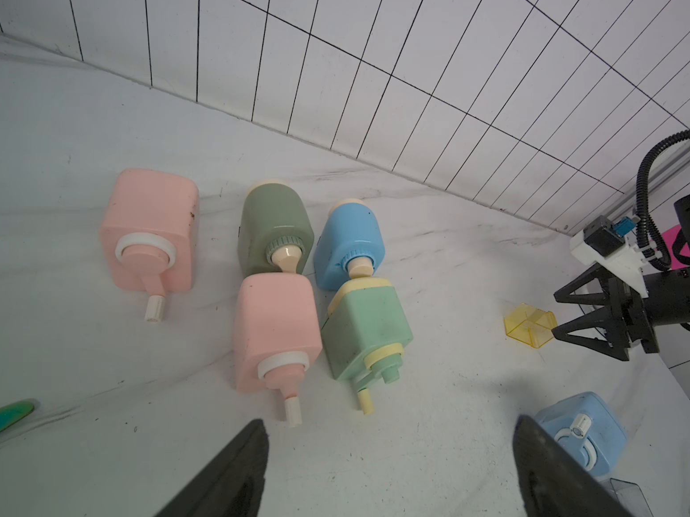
point (512, 33) camera distance:
42.6 centimetres
point (377, 115) camera distance:
50.9 centimetres
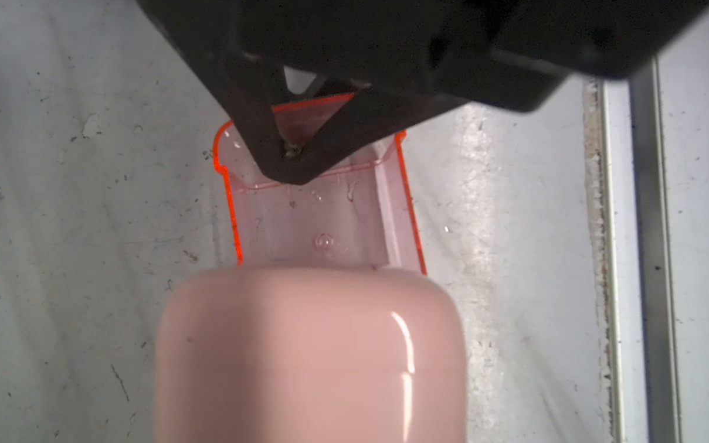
point (343, 129) camera distance:
10.6 centimetres
point (323, 290) camera distance:
6.1 centimetres
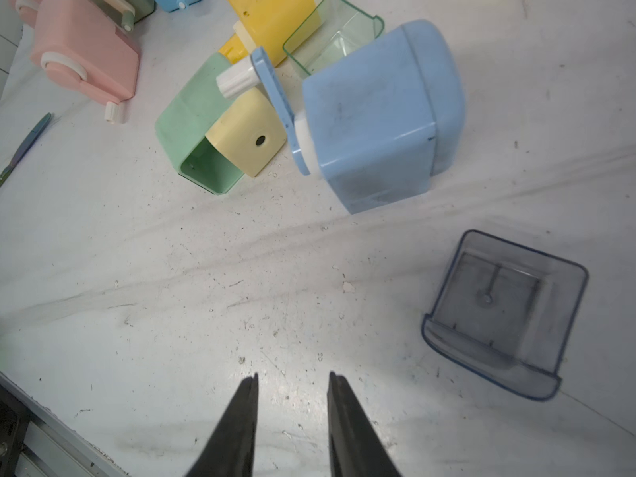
point (173, 43) camera distance:
28.5 centimetres
point (350, 353) camera distance:
17.7 centimetres
